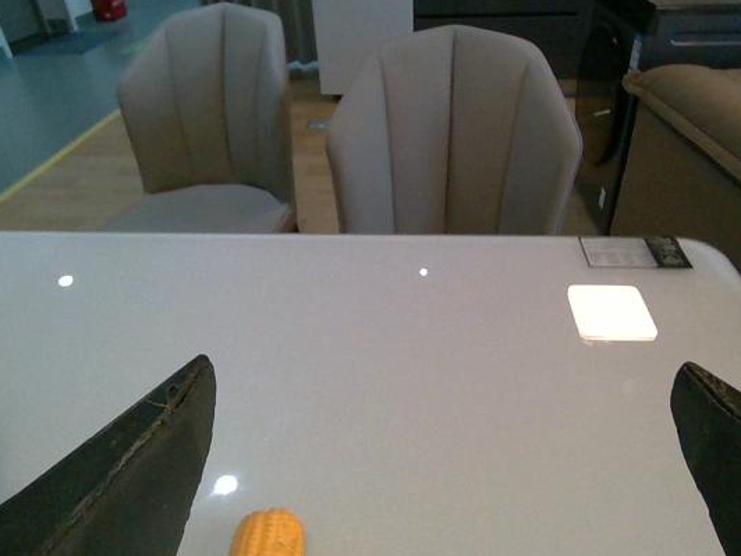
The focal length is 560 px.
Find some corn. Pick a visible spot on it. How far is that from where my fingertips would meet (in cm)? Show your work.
Where the fingertips would meet: at (440, 379), depth ~ 10.0 cm
Corn: at (263, 548), depth ~ 35.7 cm
Ahead = object depth - fingertip depth = 35.7 - 10.0 = 25.7 cm
Right of the fingertips ~ -9.4 cm
Down from the fingertips ~ 16.8 cm
Total distance = sqrt(ahead**2 + right**2 + down**2) = sqrt(25.7**2 + (-9.4)**2 + 16.8**2) = 32.1 cm
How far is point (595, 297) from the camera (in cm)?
68.7
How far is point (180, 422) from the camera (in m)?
0.084
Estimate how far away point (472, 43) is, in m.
1.012
